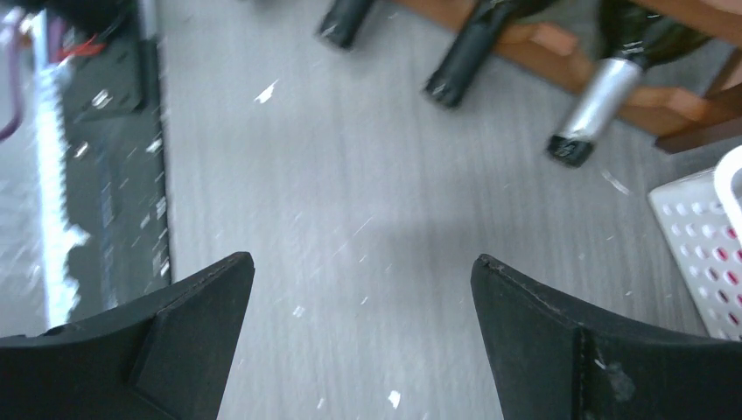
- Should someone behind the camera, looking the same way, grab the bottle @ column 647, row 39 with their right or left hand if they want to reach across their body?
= left
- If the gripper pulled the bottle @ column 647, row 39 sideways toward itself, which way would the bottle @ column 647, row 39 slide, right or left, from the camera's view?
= left
